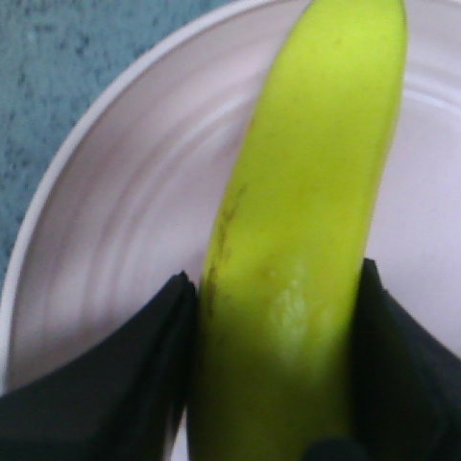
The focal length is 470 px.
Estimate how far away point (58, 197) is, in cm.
12.7
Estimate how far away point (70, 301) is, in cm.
13.4
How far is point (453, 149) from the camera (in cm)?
16.3
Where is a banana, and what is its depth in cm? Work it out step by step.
Location: (286, 252)
Endpoints: (216, 218), (366, 240)
Apparent size = sqrt((366 - 216)**2 + (240 - 218)**2) = 152 px
Physical size ~ 3.9 cm
Depth = focal length * physical size / apparent size = 470 * 3.9 / 152 = 12.1 cm
